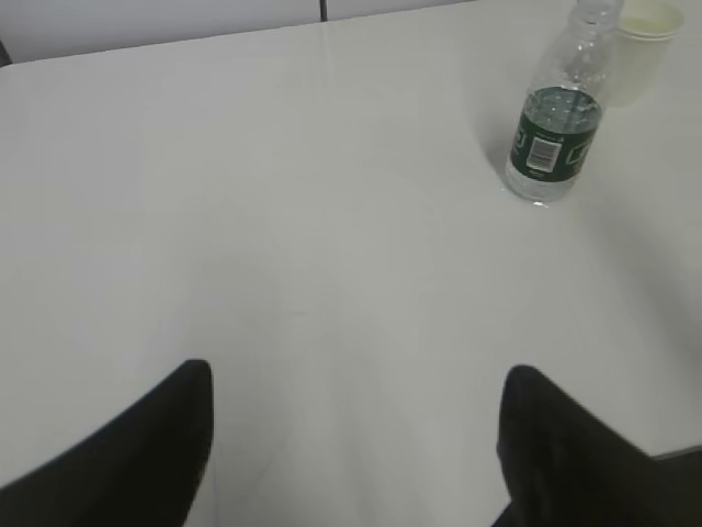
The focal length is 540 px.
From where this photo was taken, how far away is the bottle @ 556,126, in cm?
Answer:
Approximately 42.0 cm.
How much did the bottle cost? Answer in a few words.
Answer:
Can't tell from the photo.
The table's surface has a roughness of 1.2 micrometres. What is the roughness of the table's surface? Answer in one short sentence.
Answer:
The table's surface roughness is 1.2 micrometres.
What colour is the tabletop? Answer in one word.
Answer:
White
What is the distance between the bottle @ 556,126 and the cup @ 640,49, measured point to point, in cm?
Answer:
Approximately 18.3 cm.
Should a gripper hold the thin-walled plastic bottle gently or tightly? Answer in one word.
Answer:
Gently
